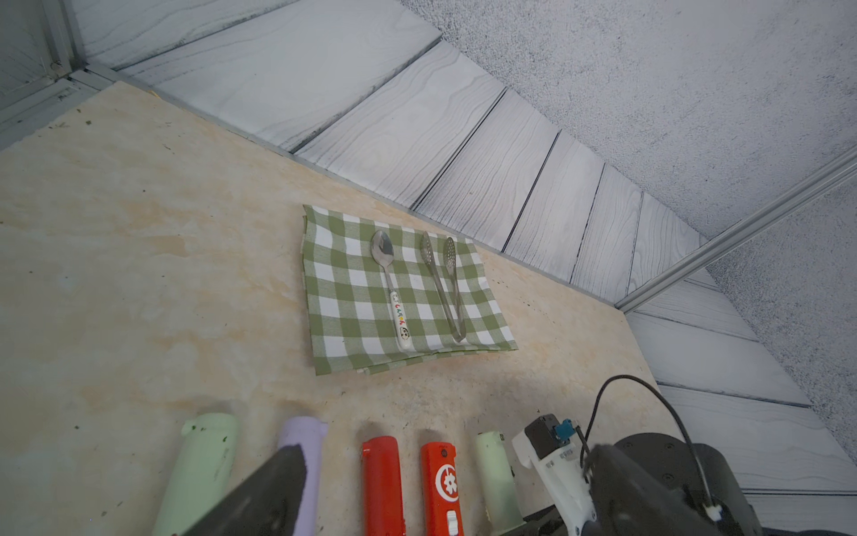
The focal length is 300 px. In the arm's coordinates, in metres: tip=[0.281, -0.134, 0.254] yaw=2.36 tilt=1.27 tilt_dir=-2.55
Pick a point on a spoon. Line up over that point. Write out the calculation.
Spoon: at (382, 246)
Going straight down, the gripper lands at: (286, 531)
Offset right in the picture ≈ 0.029 m
Offset up in the picture ≈ 0.315 m
Picture right, in the arm's axes = (cos(yaw), sin(yaw)) = (cos(2.36), sin(2.36)) = (-0.710, 0.704)
Picture up, in the arm's axes = (-sin(yaw), cos(yaw)) = (-0.704, -0.710)
Move = offset right × picture right + offset up × picture up = 0.029 × (-0.710, 0.704) + 0.315 × (-0.704, -0.710) = (-0.242, -0.203) m
Goal = tip + move = (0.281, -0.134) + (-0.242, -0.203) = (0.039, -0.337) m
Distance to move = √((-0.242)² + (-0.203)²) = 0.316 m
Lined up before moving (within 0.02 m)? 0.316 ≥ 0.02, so no
